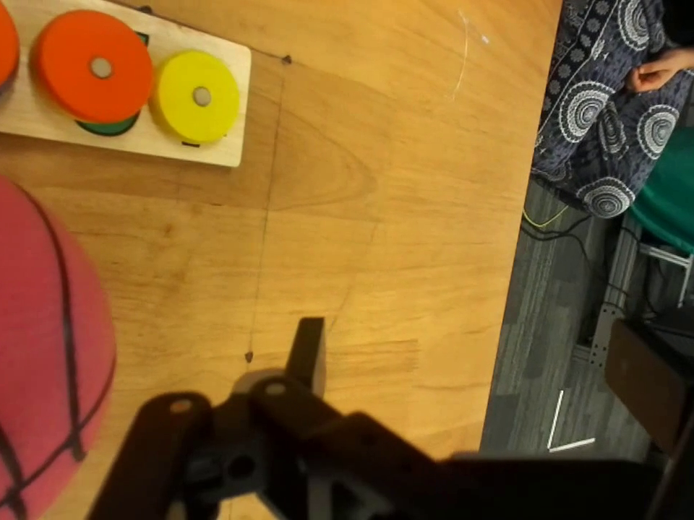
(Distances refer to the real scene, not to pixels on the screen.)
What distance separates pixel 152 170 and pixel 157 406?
149mm

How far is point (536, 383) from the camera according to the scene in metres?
2.44

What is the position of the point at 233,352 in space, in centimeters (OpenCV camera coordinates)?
(-5.8, 4.8, 27.4)

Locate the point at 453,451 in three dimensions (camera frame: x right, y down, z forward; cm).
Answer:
(8.5, 15.2, 41.7)

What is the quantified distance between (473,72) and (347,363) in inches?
8.04

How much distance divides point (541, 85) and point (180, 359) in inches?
12.47

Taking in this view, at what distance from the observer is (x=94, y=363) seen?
0.14 m

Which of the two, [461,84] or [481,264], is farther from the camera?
[481,264]

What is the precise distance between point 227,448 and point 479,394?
346mm

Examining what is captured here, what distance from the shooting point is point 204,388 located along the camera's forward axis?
0.880 ft

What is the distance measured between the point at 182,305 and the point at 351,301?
0.10m

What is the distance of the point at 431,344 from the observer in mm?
372

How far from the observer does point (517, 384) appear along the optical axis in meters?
2.34

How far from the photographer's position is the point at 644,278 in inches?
112.01

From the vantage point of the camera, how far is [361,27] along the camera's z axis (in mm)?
284

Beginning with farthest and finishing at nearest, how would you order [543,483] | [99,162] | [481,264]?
1. [481,264]
2. [99,162]
3. [543,483]

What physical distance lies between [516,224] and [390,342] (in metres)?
0.15

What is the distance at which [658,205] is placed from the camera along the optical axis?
193.6cm

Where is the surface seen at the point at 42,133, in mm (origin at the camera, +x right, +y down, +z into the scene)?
(-109, -46, 196)

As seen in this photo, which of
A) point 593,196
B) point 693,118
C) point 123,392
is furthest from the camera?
point 693,118

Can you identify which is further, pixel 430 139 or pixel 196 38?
pixel 430 139

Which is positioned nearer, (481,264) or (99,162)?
(99,162)

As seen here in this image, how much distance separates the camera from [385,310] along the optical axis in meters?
0.34
